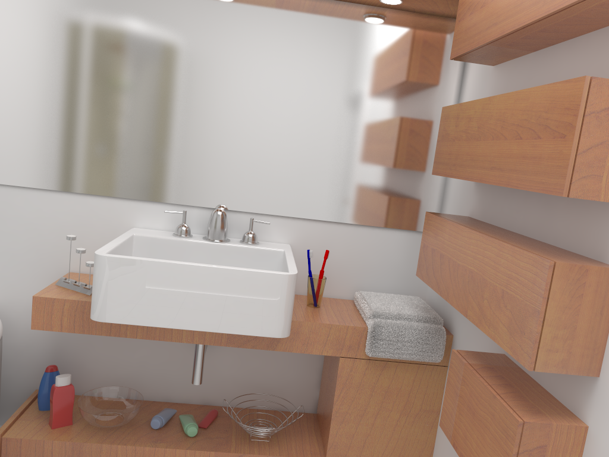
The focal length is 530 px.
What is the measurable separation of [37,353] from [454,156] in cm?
186

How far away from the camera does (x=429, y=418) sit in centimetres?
203

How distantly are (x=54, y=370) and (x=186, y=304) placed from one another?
82cm

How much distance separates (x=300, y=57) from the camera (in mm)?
2125

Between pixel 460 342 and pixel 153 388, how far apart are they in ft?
4.31

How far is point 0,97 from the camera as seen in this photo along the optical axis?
2.06 metres

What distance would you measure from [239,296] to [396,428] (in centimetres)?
85

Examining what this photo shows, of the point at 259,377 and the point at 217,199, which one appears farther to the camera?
the point at 259,377

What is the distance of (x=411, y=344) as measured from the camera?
1938 mm

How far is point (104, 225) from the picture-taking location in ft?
7.14

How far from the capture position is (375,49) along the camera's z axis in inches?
84.4

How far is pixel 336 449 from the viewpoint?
2.02 metres

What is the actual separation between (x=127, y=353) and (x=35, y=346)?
38 cm

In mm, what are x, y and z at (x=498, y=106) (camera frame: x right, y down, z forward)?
(529, -332, 1438)

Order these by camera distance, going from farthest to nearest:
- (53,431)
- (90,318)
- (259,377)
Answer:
(259,377) > (53,431) > (90,318)

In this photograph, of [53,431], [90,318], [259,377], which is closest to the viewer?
[90,318]

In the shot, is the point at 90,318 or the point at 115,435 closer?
the point at 90,318

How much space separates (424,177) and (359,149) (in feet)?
1.00

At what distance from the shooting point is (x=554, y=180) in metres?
1.13

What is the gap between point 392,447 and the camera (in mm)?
2037

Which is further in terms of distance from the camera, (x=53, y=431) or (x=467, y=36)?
(x=53, y=431)

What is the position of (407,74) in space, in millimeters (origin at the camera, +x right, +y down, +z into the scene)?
(424, -635, 2169)

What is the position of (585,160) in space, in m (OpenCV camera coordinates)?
(0.58, -0.14, 1.08)
